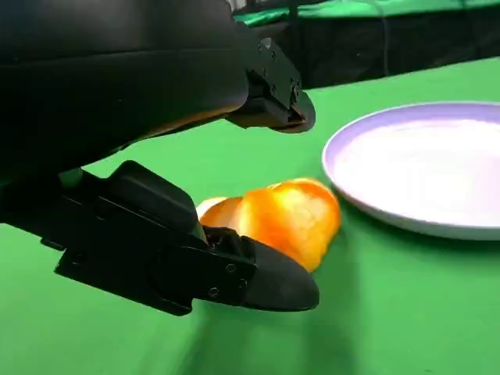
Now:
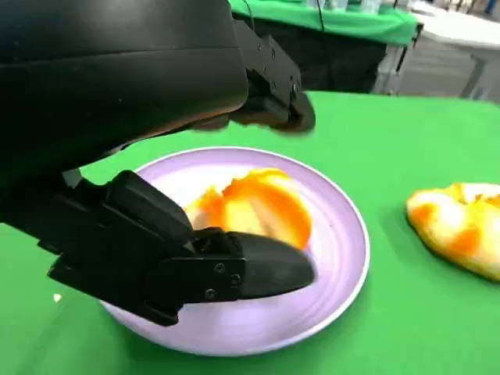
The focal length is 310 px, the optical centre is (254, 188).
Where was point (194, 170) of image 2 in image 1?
[385, 129]
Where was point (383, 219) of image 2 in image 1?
out of view
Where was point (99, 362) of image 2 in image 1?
[365, 250]
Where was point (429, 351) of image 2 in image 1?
out of view
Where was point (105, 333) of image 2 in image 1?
[360, 234]
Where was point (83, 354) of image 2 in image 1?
[348, 246]
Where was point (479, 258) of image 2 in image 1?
out of view
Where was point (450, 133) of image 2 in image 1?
out of view
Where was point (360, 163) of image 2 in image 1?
out of view
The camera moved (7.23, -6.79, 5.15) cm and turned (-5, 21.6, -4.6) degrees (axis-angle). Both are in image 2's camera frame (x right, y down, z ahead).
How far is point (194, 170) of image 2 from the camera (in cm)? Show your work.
In image 1: (385, 129)
Lens distortion: small
Without the rotation = (385, 129) rotated by (5, -21.6, 4.6) degrees = (267, 112)
Disparity in x = 267 - 194 = 73 px
Pixels from centre = 267 - 254 = 13 px
Depth = (focal length * move right - pixels from centre * move ahead) / disparity = (310 * 7.23 - 13 * 5.15) / 73 = (2241.3 - 66.95) / 73 = 2174.35 / 73 = 29.8 cm
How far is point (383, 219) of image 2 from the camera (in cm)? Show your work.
In image 1: out of view, so can't triangulate
Depth ~ 27.3 cm
